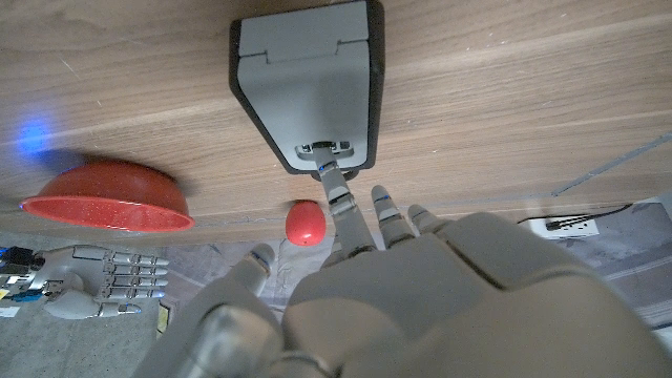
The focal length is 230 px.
how far is the spot at pixel (574, 87) from the spot at pixel (278, 93) in real life
Give it in centimetres. A rough figure will do.
23 cm
I need the actual distance from the spot at pixel (127, 175) to the spot at pixel (579, 140), not the on-screen one. Give it in centimetres. A rough figure will do.
50 cm
Compute the depth of the spot at pixel (202, 97) in camera coordinates. Give it in centimetres. A rough figure will do.
19 cm
Pick the farther one: the spot at pixel (579, 140) or the spot at pixel (574, 87).
the spot at pixel (579, 140)
Guess how far the spot at pixel (604, 135) is from the lens. Give it in centimetres. A rough figure will do.
25 cm
What is the true 3D distance from the spot at pixel (202, 97) to the spot at pixel (132, 117) in centimetres? A rough figure will do.
8 cm
